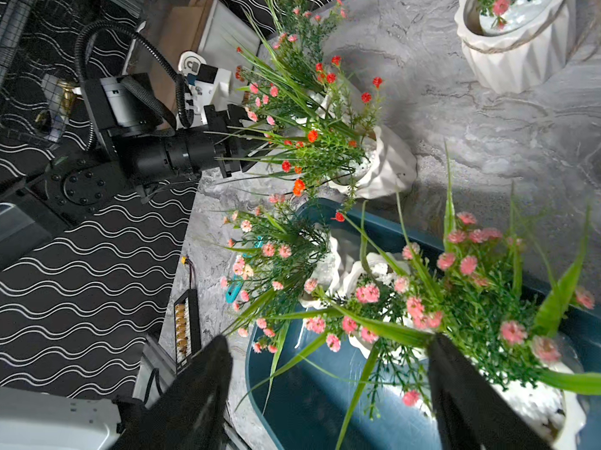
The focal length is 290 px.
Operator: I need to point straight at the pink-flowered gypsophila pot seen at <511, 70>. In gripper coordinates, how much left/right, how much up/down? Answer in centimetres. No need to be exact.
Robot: right 16 cm; up 6 cm
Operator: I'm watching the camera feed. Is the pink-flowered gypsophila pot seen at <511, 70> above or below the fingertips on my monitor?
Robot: above
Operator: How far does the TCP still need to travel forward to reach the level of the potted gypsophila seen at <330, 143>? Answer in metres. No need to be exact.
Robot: around 0.18 m
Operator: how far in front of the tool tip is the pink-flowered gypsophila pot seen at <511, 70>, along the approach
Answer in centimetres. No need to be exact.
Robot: around 22 cm
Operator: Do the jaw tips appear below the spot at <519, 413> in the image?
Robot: no
